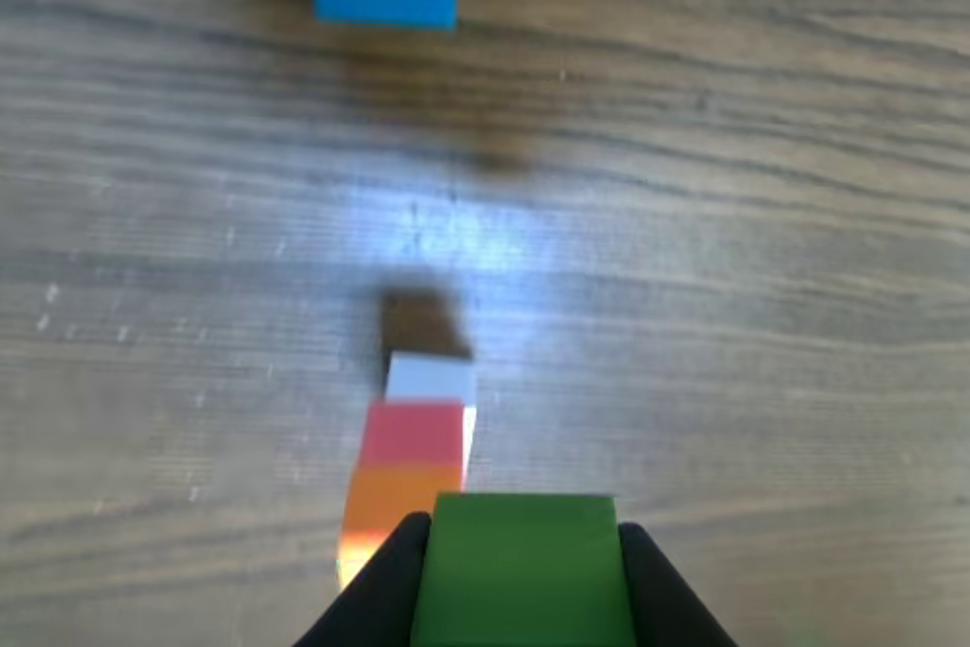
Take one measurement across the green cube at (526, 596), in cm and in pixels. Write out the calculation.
Physical span ≈ 2.5 cm
Opposite edges: (420, 596), (626, 596)
Span in pixels = 626 - 420 = 206 px
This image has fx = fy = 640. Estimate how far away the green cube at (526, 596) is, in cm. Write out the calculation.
Depth = focal length · physical span / span in pixels = 640 · 2.5 / 206 = 7.8 cm
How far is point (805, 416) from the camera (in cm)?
22.4
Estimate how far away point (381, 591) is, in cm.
7.1
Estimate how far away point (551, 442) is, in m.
0.22
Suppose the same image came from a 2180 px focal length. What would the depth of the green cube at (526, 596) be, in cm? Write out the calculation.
Depth = focal length · physical span / span in pixels = 2180 · 2.5 / 206 = 26.5 cm
